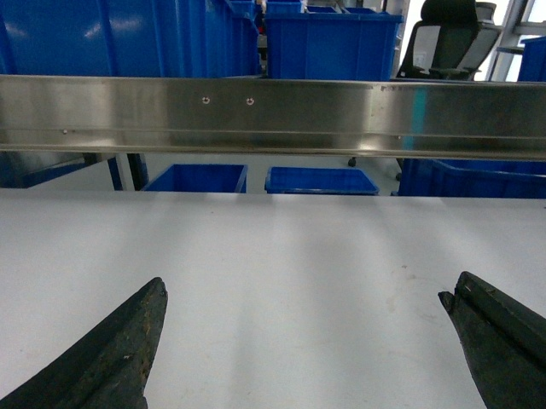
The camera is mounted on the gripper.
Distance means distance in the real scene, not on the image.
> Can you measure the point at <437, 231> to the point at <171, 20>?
437 mm.
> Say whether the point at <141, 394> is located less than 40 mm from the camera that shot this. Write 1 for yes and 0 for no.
0
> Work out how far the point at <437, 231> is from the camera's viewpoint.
478 mm.
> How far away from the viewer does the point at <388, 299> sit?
364 mm.
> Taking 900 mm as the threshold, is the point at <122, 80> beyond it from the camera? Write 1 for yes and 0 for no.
0
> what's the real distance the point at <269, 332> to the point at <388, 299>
133 mm.
